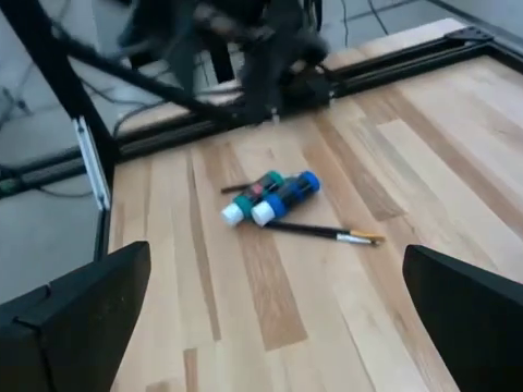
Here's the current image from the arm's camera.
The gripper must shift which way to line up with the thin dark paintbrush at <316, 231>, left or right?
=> right
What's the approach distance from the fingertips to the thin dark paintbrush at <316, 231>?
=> about 315 mm
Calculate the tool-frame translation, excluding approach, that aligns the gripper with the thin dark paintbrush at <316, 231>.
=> 80 mm to the right and 145 mm down
